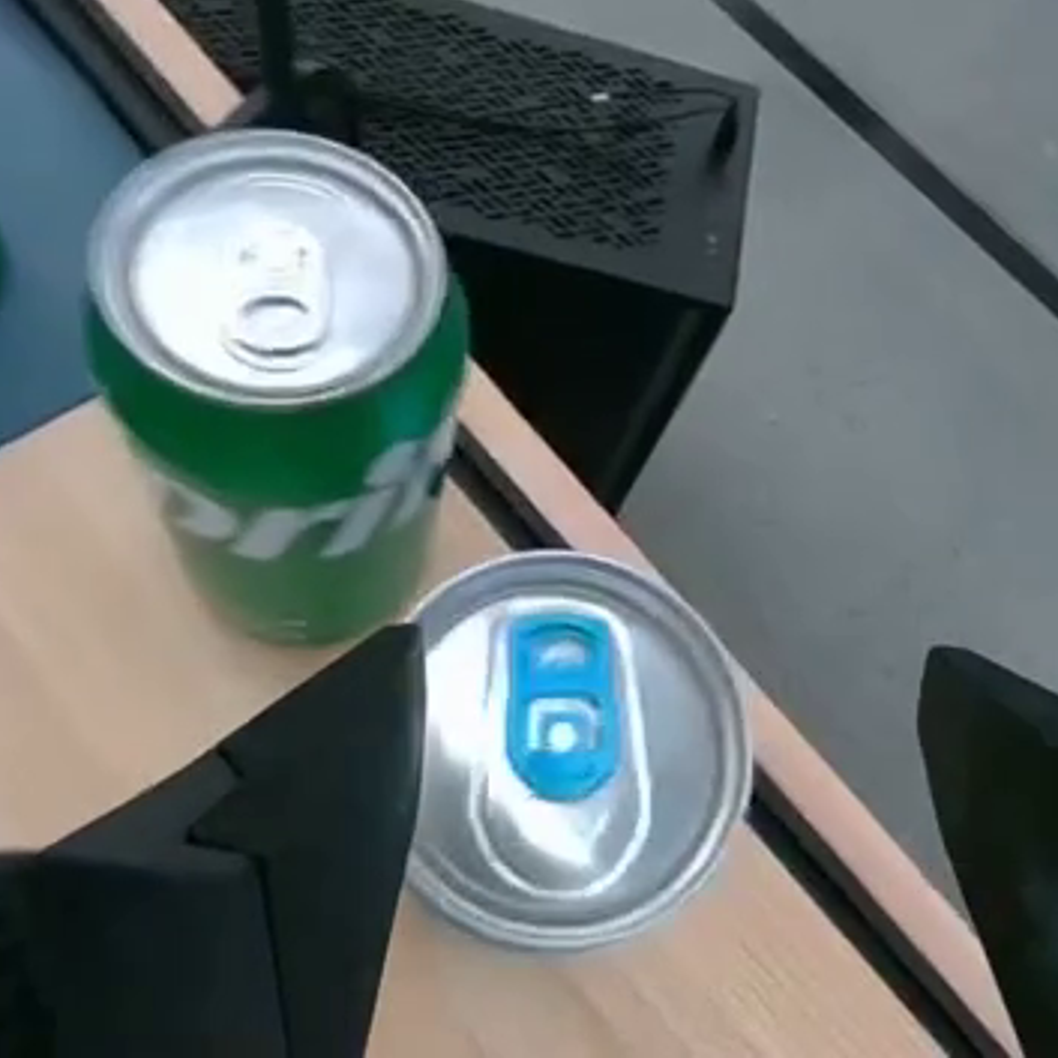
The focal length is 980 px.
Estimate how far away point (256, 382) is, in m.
0.149
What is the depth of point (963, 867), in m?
0.094
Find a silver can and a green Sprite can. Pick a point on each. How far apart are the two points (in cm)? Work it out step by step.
Silver can: pixel (540, 867), depth ≈ 11.6 cm
Green Sprite can: pixel (274, 328), depth ≈ 15.2 cm
Offset in the image plane ≈ 8.4 cm
Depth offset = 15.2 - 11.6 = 3.6 cm
Distance = √(offset in the image plane² + depth offset²) = √(8.4² + 3.6²) = 9.1 cm
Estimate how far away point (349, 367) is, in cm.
15.4
